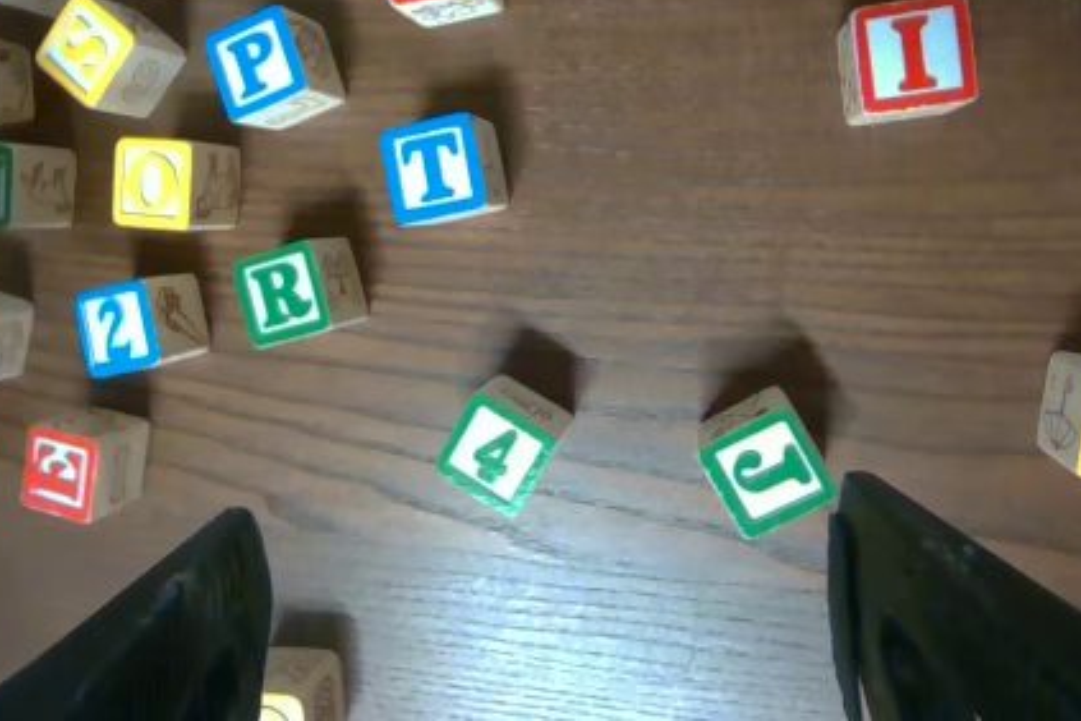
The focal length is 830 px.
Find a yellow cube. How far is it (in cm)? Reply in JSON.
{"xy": [172, 172], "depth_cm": 27.7}
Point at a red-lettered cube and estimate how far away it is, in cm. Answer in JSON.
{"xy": [905, 44], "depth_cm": 22.5}
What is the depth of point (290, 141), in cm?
29.9
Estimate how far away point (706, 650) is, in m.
0.275
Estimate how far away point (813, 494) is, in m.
0.235
